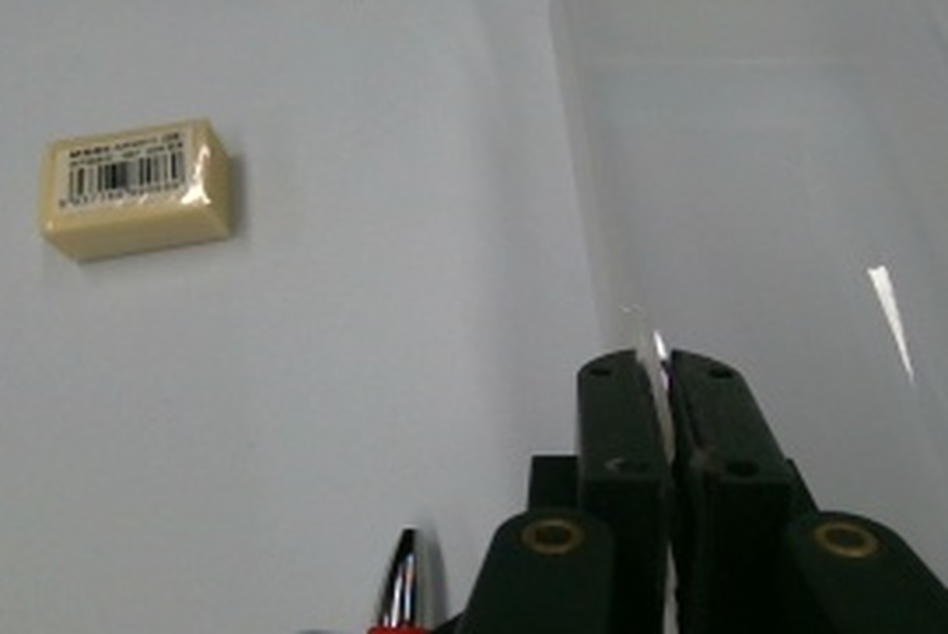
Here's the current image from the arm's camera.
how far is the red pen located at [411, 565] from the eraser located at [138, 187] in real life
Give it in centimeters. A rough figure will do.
about 9 centimeters
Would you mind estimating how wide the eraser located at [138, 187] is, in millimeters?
about 24 millimeters
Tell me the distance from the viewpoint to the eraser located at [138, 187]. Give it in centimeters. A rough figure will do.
about 15 centimeters
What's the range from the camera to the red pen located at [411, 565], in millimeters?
about 132 millimeters
